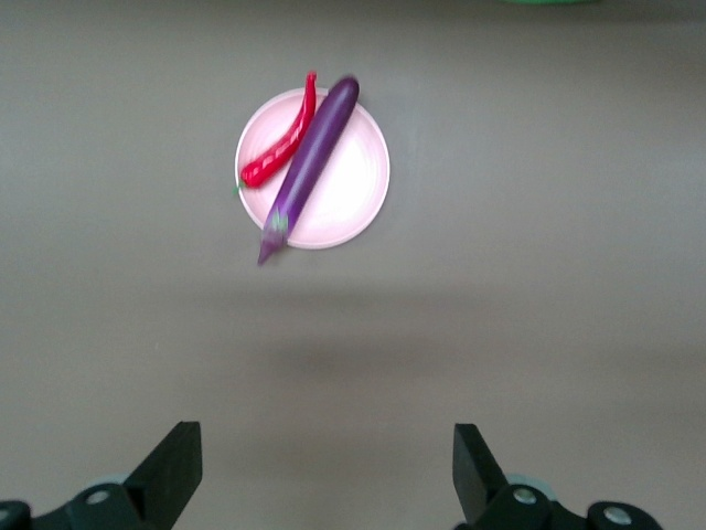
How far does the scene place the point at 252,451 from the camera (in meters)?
0.621

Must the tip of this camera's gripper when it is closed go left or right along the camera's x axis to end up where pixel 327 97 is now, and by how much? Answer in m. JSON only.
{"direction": "left", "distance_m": 0.026}

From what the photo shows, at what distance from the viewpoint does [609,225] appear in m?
0.578

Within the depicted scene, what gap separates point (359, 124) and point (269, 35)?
0.165 meters

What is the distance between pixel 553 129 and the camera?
56.4cm

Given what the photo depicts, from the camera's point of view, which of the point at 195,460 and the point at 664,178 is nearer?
the point at 195,460

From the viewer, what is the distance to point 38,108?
559 mm

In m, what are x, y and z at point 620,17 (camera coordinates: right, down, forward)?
(0.340, -0.325, 0.546)

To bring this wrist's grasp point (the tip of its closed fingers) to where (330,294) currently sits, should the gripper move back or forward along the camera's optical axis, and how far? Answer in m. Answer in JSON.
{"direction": "forward", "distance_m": 0.428}

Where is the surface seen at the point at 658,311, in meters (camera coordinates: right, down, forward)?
(0.422, 0.059, 0.593)

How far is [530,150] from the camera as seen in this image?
0.568m

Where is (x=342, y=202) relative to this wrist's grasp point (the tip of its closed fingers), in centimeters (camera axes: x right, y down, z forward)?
(-0.8, -15.1, 40.5)

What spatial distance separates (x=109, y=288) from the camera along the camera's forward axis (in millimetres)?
590

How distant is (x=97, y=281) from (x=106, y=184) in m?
0.133

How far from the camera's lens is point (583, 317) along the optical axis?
596 millimetres

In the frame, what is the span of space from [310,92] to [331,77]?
0.153 ft

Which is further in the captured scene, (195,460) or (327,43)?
(327,43)

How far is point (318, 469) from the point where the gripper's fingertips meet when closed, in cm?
51.8

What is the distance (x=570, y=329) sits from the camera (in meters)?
0.598

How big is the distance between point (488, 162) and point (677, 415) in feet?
1.510

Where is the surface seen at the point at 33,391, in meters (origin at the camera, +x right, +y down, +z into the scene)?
(-0.464, 0.175, 0.609)

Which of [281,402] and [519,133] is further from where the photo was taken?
[281,402]

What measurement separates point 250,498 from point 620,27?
82.6 centimetres

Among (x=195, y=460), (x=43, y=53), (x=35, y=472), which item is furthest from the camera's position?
(x=35, y=472)

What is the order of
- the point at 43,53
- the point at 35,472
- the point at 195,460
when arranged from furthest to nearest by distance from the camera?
the point at 35,472 → the point at 43,53 → the point at 195,460

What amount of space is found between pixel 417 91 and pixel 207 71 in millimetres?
276

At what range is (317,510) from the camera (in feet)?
2.079
